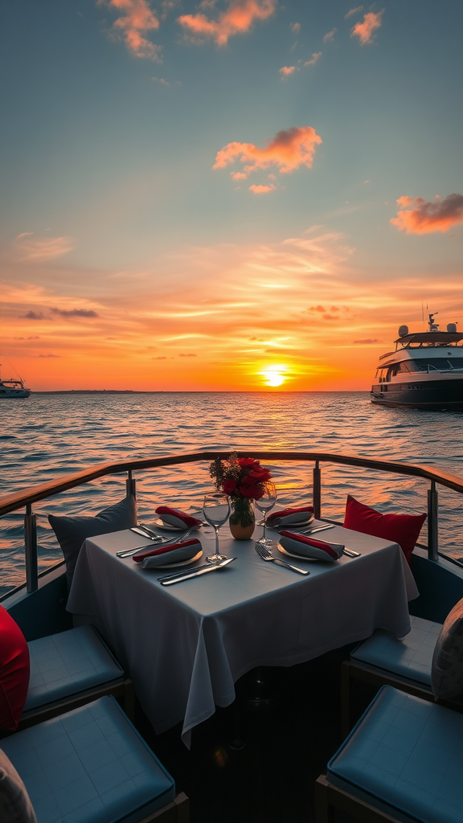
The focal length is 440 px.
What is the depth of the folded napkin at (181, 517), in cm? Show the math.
Endpoints: (155, 509), (198, 527)
Actual span: about 20.8 cm
Apparent span = sqrt((198 - 155)^2 + (527 - 509)^2) = 47 px
Distance from the camera = focal length * actual span / apparent span = 440 * 20.8 / 47 = 194.7 cm
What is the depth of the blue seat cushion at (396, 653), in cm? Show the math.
Endpoints: (350, 654), (431, 683)
Actual span: about 30.1 cm
Apparent span = sqrt((431 - 350)^2 + (683 - 654)^2) = 86 px
Distance from the camera = focal length * actual span / apparent span = 440 * 30.1 / 86 = 154.0 cm
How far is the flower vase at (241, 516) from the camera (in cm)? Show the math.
Endpoints: (242, 497), (241, 540)
Actual span: about 18.0 cm
Apparent span = sqrt((242 - 241)^2 + (540 - 497)^2) = 43 px
Distance from the camera = focal length * actual span / apparent span = 440 * 18.0 / 43 = 184.2 cm
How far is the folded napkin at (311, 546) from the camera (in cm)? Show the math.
Endpoints: (279, 539), (342, 555)
Actual span: about 23.5 cm
Apparent span = sqrt((342 - 279)^2 + (555 - 539)^2) = 65 px
Distance from the camera = focal length * actual span / apparent span = 440 * 23.5 / 65 = 159.1 cm
